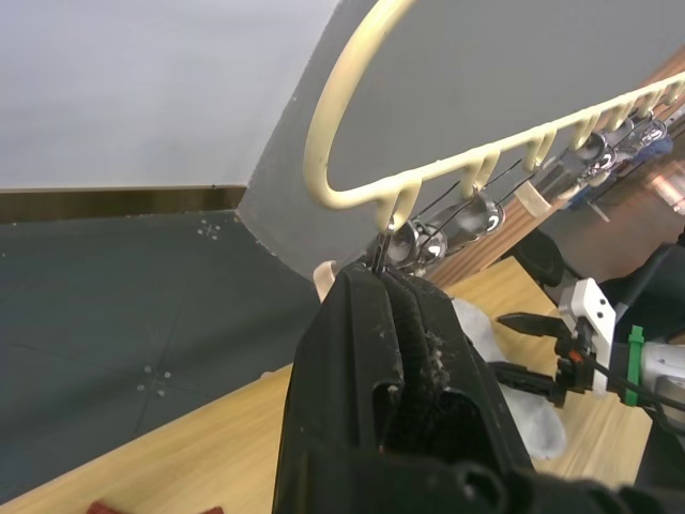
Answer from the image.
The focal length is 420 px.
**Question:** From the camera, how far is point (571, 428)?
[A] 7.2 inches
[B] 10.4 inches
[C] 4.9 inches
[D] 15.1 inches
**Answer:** D

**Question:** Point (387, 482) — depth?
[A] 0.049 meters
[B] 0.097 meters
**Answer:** A

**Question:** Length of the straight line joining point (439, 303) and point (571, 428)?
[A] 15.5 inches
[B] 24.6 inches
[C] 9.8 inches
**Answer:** A

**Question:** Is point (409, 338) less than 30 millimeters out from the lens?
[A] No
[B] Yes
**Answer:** A

